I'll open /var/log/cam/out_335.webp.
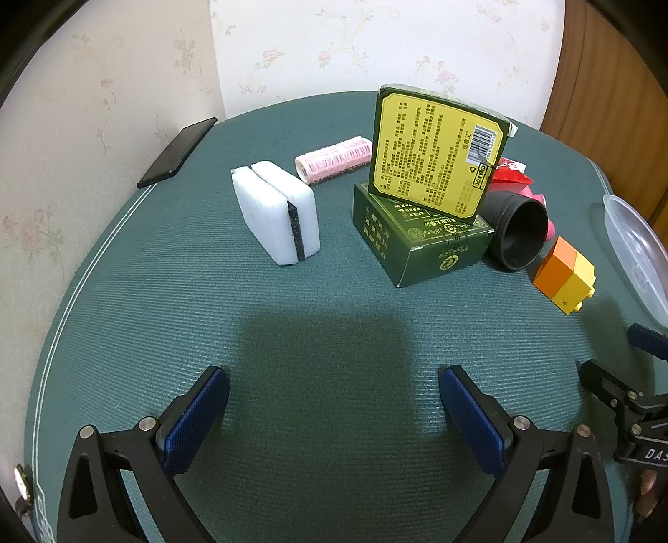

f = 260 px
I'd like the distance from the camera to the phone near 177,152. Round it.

approx. 27 cm

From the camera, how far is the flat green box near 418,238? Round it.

approx. 12 cm

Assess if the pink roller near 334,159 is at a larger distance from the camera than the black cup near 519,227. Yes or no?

yes

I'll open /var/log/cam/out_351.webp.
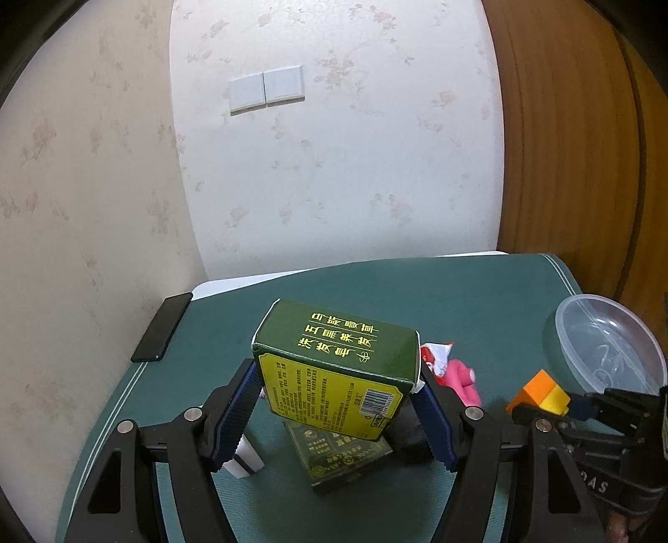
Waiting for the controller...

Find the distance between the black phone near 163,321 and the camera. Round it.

approx. 38 cm

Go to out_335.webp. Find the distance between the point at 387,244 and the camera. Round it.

approx. 13 cm

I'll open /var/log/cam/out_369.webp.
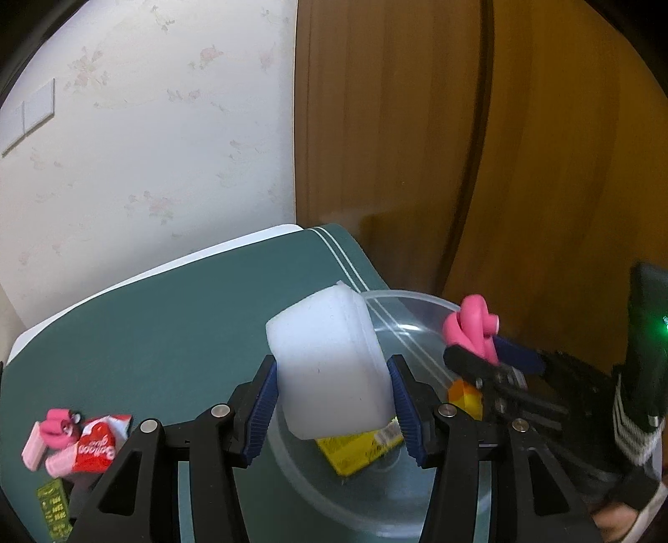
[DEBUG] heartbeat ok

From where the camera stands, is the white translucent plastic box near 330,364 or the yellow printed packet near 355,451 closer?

the white translucent plastic box

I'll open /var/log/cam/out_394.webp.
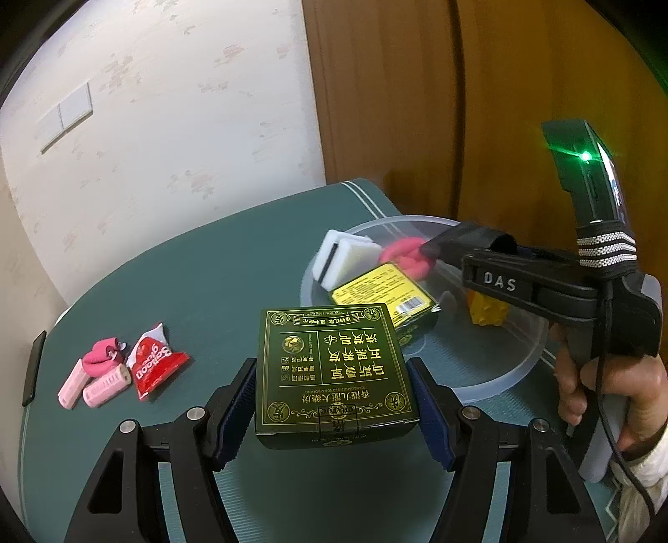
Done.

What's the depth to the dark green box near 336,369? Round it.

approx. 10 cm

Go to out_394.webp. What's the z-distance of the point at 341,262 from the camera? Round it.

approx. 21 cm

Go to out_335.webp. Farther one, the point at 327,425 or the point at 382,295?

the point at 382,295

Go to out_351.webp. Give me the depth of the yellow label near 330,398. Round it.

approx. 10 cm

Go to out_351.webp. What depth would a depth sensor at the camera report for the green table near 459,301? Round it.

approx. 32 cm

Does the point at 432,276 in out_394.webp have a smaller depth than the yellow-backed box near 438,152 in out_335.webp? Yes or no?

no

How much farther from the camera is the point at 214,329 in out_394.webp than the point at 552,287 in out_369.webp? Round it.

7 cm

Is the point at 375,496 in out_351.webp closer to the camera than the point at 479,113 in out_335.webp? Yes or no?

no

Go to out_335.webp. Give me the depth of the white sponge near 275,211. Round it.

approx. 12 cm

